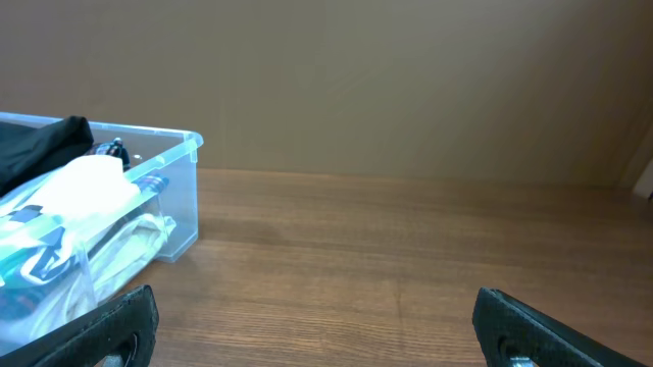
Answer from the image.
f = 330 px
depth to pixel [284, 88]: 56.5 cm.
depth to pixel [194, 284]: 36.3 cm.
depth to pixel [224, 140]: 61.5 cm.
